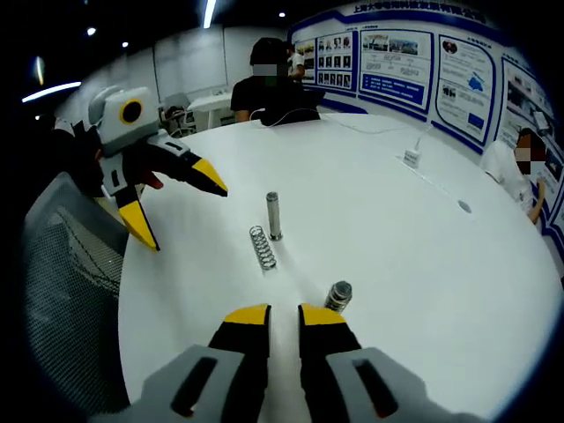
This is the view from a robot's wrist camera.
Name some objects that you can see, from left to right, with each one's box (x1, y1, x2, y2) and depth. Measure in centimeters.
- white table: [189, 93, 232, 130]; 155.1 cm
- metal spring: [249, 226, 277, 271]; 19.0 cm
- metal cylinder: [266, 192, 282, 241]; 17.2 cm
- metal cylinder: [324, 281, 352, 313]; 10.3 cm
- white power adapter: [404, 126, 433, 169]; 33.8 cm

